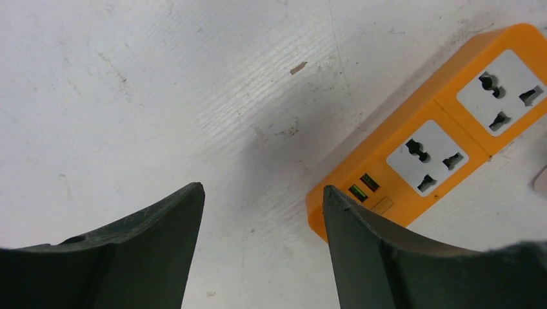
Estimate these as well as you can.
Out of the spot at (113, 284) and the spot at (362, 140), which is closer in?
the spot at (113, 284)
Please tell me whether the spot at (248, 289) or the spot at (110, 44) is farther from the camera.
the spot at (248, 289)
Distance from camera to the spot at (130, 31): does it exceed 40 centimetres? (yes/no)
no
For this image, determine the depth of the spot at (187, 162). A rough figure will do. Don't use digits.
twenty-one centimetres
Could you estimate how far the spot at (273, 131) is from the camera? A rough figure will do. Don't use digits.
nineteen centimetres
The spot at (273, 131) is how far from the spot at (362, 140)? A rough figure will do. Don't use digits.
six centimetres
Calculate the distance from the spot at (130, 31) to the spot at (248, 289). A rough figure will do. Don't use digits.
twenty-one centimetres
